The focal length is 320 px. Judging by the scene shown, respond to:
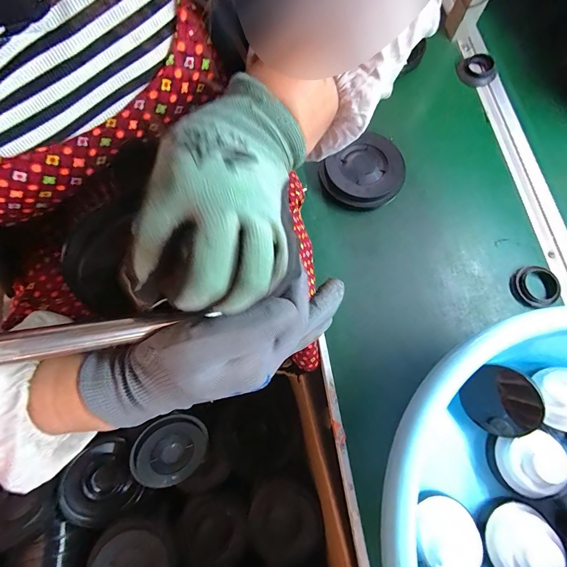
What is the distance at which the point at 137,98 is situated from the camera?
8.47 inches

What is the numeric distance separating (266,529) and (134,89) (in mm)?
613

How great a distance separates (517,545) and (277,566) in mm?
347

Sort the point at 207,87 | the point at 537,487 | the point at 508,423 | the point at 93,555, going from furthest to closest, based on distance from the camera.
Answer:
the point at 93,555 → the point at 508,423 → the point at 537,487 → the point at 207,87

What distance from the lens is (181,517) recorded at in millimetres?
526

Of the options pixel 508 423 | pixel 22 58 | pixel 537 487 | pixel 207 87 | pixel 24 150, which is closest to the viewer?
pixel 22 58

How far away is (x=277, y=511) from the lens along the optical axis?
53.6 cm

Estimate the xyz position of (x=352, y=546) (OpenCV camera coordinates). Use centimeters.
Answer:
(7.8, 29.8, 36.7)

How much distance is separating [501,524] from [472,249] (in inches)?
12.56

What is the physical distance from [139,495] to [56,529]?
122mm

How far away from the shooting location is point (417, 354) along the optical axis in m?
0.419

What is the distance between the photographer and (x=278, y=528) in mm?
525

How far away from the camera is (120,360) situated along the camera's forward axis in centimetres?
21.8

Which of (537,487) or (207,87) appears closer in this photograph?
(207,87)

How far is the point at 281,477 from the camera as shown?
21.98 inches

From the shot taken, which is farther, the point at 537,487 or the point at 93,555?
the point at 93,555

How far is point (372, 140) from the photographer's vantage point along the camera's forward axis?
46.2 cm

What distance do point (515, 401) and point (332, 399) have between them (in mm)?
230

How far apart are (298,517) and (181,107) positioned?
0.598 m

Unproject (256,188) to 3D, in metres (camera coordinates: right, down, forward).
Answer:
(-0.015, -0.051, 0.174)

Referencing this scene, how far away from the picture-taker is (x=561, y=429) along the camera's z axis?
0.341 m

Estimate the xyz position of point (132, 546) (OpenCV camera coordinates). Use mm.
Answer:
(-223, 386, 478)
